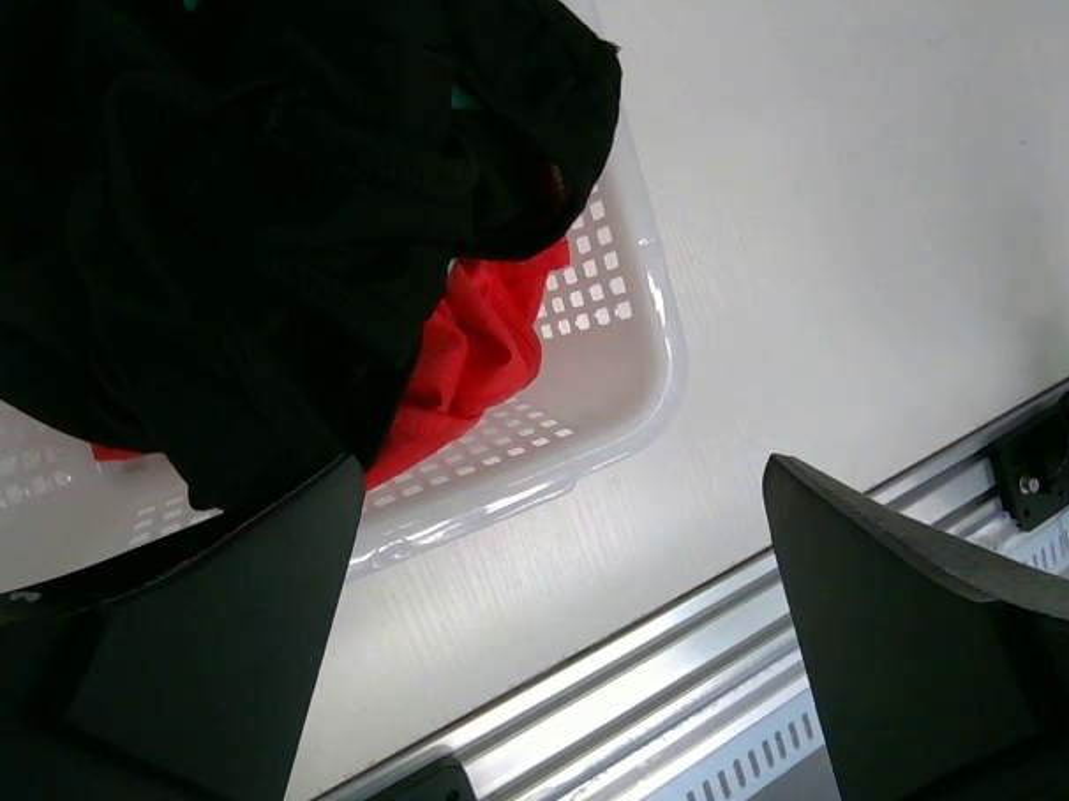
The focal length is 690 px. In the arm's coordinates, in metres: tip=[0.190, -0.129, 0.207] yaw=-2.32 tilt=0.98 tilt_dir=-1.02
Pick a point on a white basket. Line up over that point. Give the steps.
White basket: at (73, 510)
Where the gripper would land: (447, 446)
Error right in the image ≈ -0.138 m
Error up in the image ≈ -0.027 m
Image right, in the arm's axes = (cos(yaw), sin(yaw)) = (cos(-2.32), sin(-2.32)) = (-0.681, -0.732)
Image up, in the arm's axes = (-sin(yaw), cos(yaw)) = (0.732, -0.681)
Move = error right × image right + error up × image up = -0.138 × (-0.681, -0.732) + (-0.027) × (0.732, -0.681) = (0.074, 0.119) m
Goal = tip + move = (0.190, -0.129) + (0.074, 0.119) = (0.264, -0.010) m
Length of the move = √(0.074² + 0.119²) = 0.140 m
Lined up already (within 0.02 m)? 0.140 ≥ 0.02, so no
